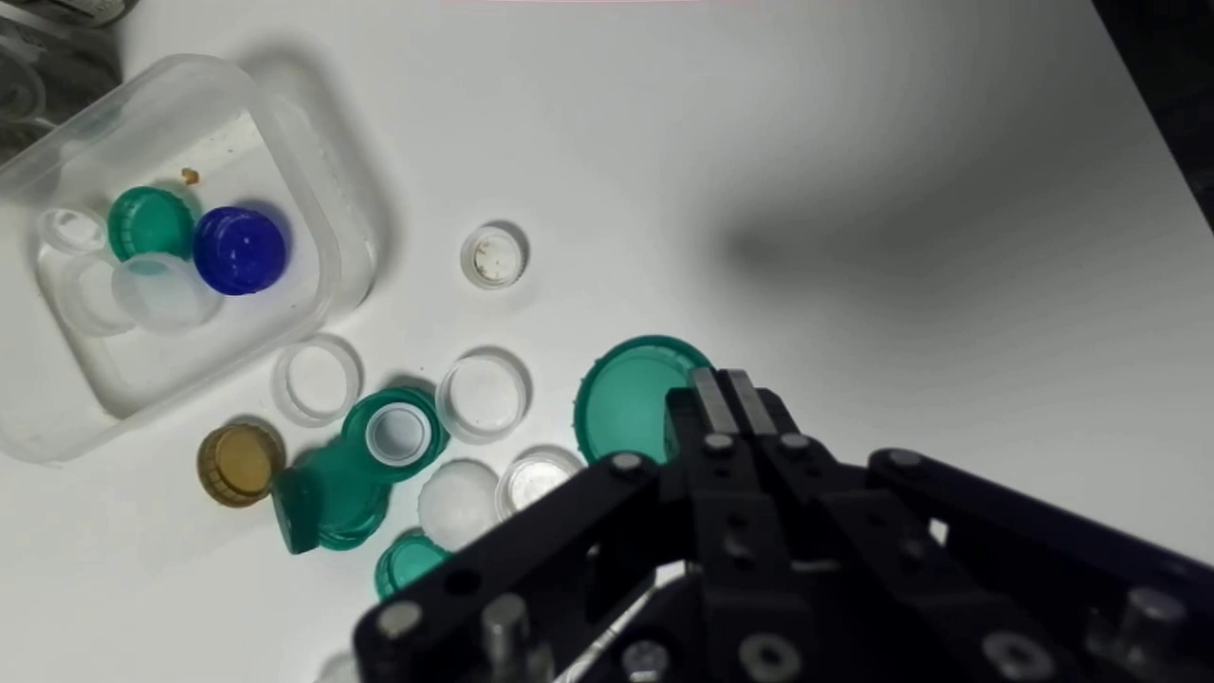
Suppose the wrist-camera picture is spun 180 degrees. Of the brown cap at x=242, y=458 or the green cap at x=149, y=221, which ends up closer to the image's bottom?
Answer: The green cap.
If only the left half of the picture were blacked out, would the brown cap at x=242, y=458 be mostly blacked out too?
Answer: Yes.
